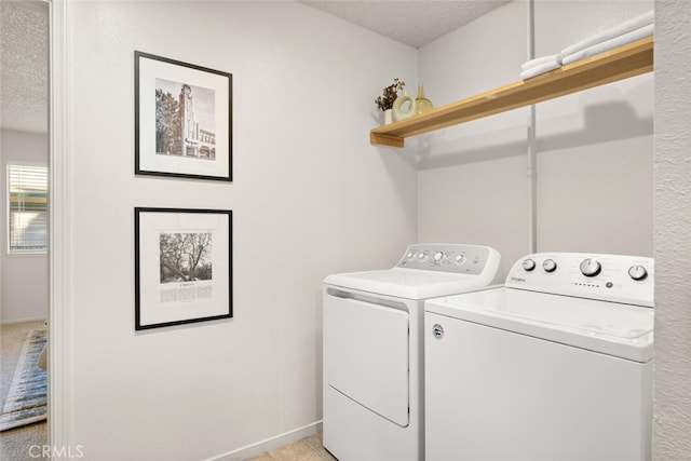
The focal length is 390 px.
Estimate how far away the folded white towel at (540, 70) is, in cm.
155.3
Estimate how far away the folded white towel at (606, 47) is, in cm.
136.1
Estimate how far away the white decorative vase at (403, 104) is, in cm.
227.2
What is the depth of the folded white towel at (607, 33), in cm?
134.5
